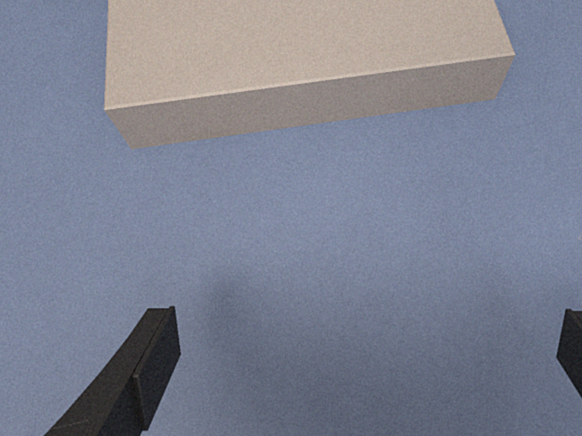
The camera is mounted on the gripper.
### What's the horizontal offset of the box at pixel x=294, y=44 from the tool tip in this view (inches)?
Left 1.0 in.

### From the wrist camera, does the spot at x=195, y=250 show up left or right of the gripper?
Left.

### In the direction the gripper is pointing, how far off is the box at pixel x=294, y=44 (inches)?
Approximately 2.9 in.

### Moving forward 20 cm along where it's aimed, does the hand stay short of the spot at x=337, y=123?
No.

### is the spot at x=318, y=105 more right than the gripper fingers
No.

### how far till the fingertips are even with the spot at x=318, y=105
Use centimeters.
Approximately 7.4 cm.

